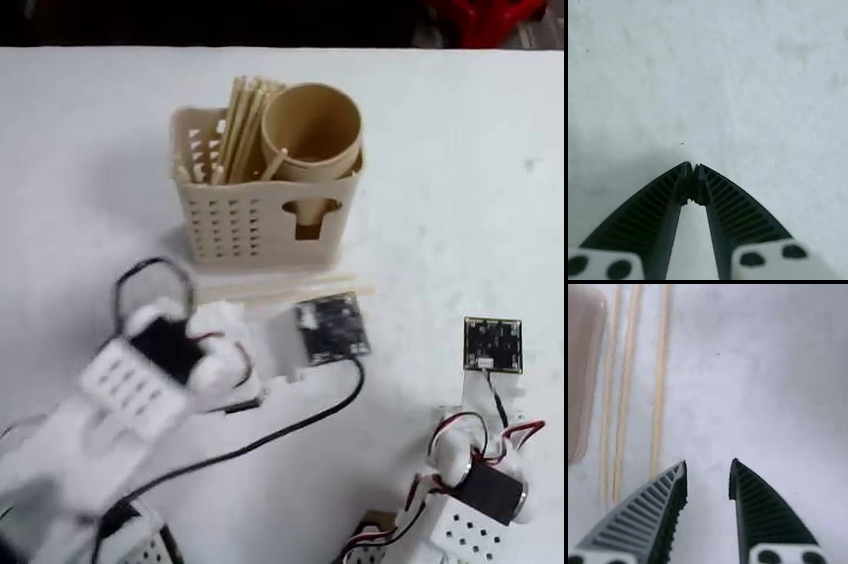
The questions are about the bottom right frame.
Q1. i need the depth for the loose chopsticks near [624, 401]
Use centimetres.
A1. approx. 20.1cm

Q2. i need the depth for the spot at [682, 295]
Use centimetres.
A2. approx. 18.1cm

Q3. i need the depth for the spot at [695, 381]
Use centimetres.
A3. approx. 19.1cm

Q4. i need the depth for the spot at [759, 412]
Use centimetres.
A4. approx. 18.8cm

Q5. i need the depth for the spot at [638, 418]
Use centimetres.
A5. approx. 20.2cm

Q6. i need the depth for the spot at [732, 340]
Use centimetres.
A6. approx. 18.1cm

